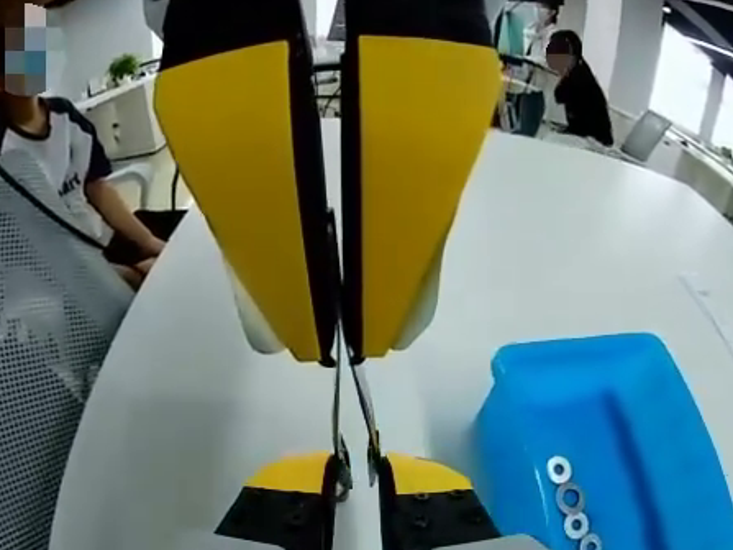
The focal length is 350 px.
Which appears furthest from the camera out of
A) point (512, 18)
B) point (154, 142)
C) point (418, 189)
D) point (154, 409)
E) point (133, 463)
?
point (154, 142)

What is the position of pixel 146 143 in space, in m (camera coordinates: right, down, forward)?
(-2.017, -1.253, 2.580)

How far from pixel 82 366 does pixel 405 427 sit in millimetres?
222

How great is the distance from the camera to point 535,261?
288 mm

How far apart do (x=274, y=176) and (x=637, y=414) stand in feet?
0.76

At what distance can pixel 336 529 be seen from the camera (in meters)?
0.12

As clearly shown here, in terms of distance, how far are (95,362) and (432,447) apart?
234 mm

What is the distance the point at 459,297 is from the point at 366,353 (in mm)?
206

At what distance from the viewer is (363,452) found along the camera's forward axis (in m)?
0.15

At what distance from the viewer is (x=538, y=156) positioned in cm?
53.5

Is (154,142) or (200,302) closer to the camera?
(200,302)

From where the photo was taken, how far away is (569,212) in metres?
0.38

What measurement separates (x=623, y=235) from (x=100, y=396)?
0.54 m

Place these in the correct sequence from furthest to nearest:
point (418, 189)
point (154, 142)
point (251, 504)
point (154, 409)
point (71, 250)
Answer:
point (154, 142)
point (71, 250)
point (154, 409)
point (251, 504)
point (418, 189)

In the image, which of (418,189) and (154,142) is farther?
(154,142)

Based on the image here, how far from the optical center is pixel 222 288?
0.794ft

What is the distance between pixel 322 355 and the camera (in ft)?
0.17

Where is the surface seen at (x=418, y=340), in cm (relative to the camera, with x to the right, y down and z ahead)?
(3.3, 4.1, 21.4)

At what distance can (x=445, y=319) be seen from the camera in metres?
0.23

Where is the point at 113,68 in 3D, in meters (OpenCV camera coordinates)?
(-2.411, -2.062, 2.230)

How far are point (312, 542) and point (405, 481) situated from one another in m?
0.03

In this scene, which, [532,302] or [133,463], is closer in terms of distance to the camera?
[133,463]

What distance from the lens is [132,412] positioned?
0.512 feet
